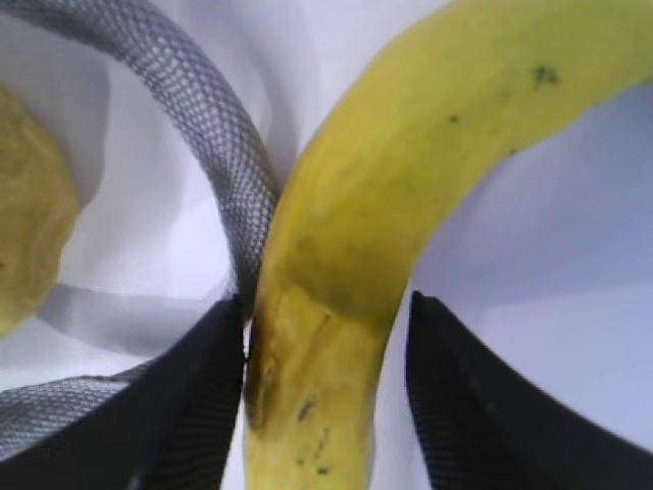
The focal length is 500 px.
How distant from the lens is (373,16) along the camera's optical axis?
118 millimetres

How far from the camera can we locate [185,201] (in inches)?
5.44

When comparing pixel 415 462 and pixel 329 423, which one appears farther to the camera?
pixel 415 462

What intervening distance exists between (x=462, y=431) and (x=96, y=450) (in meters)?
0.054

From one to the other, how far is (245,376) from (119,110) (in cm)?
7.7

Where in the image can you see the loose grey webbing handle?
[213,132]

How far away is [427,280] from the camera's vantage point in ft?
0.449

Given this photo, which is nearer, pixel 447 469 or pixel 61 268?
pixel 447 469

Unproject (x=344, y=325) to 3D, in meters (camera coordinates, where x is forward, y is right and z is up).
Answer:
(0.106, 0.003, -0.021)

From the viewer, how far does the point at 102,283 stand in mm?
150

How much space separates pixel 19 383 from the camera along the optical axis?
0.559 feet

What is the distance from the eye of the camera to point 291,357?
0.107 metres

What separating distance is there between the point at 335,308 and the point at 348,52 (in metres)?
0.062

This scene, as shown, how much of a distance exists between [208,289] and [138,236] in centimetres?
2.5

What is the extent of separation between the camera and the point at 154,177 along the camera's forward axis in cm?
13.7

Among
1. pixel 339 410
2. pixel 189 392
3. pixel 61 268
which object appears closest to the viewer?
pixel 189 392

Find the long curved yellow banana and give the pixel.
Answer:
(407, 153)

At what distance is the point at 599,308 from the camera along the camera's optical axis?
0.439 ft

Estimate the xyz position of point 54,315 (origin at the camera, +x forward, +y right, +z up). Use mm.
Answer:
(158, -86, -28)
